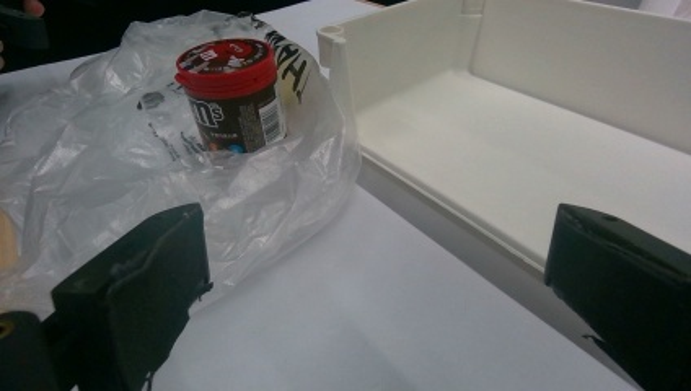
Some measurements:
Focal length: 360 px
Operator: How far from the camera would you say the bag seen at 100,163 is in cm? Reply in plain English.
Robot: The distance from the camera to the bag seen at 100,163 is 22.1 cm.
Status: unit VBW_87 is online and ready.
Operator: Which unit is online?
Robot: VBW_87
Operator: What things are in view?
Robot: A small tub with a lid, a clear plastic bag, a white bin or tray, a white table surface and dark gripper fingers.
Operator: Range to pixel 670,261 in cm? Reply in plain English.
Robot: The camera sees pixel 670,261 at a depth of 6.1 cm.
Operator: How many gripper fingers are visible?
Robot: There are two gripper fingers visible.
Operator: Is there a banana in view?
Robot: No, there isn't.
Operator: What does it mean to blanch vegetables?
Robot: Boil briefly, then cool in ice water.
